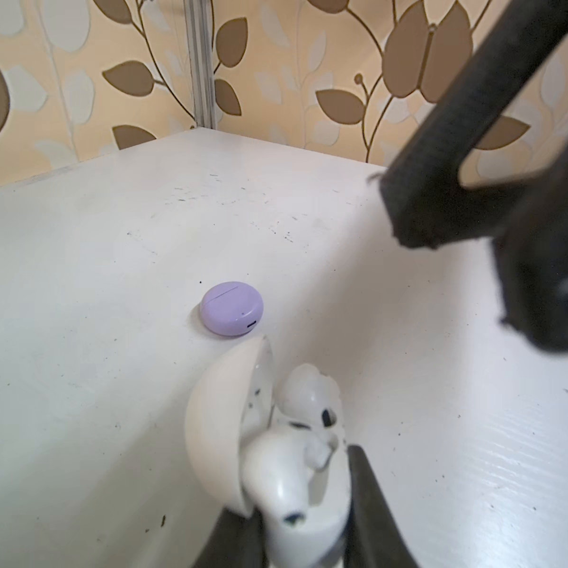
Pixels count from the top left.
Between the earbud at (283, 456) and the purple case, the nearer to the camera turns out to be the earbud.
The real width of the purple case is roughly 49mm.
